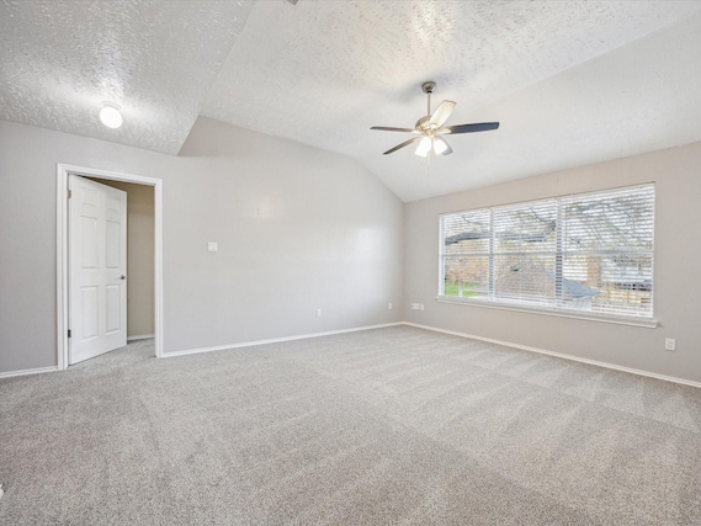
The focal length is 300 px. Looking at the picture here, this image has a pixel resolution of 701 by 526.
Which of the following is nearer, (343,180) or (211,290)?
(211,290)

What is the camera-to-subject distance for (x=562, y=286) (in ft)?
13.3

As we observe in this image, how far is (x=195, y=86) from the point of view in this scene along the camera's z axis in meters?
2.41

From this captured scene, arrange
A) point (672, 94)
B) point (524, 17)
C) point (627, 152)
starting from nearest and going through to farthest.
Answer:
point (524, 17)
point (672, 94)
point (627, 152)

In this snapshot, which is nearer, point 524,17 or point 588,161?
point 524,17

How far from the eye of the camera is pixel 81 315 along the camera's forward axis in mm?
3306

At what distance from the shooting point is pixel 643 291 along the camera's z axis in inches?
136

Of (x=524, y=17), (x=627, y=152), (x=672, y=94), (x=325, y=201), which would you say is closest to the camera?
(x=524, y=17)

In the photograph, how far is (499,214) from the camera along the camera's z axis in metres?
4.72

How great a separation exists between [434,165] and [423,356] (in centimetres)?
288

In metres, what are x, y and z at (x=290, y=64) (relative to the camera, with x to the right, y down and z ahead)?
(-0.57, -1.85, 2.79)

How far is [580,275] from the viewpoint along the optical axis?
3901 millimetres

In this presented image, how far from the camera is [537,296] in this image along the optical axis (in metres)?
4.29

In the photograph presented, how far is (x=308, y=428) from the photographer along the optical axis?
2079 millimetres

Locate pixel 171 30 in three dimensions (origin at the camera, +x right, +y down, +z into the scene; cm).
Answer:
(-113, -146, 184)

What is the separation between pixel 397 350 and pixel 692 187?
353 cm

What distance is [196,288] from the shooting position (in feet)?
12.4

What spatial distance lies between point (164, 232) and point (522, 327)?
4.91 m

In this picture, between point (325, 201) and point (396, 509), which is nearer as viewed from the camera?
point (396, 509)

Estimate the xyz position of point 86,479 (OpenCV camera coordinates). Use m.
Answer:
(-1.37, 1.13, 1.50)

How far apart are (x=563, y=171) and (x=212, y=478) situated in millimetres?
4858

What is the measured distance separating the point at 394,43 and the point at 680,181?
3262 mm

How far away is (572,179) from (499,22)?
2475 millimetres
